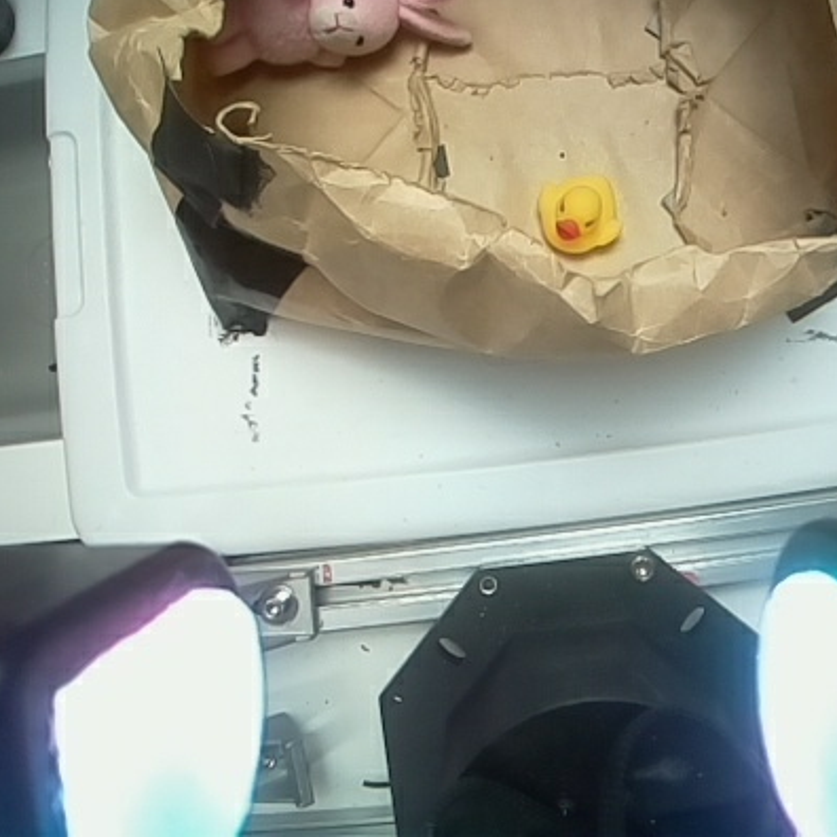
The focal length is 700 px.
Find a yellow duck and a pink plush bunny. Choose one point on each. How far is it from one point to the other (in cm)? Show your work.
Yellow duck: pixel (575, 218), depth ≈ 27.5 cm
Pink plush bunny: pixel (326, 9), depth ≈ 26.7 cm
Offset in the image plane ≈ 12.7 cm
Depth offset = 27.5 - 26.7 = 0.8 cm
Distance = √(offset in the image plane² + depth offset²) = √(12.7² + 0.8²) = 12.7 cm
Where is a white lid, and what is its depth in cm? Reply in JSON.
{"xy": [544, 423], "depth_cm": 28.6}
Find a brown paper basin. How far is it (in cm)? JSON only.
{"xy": [480, 258], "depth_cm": 18.7}
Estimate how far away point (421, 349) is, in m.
0.29
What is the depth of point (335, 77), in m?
0.30
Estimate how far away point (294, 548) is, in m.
0.29
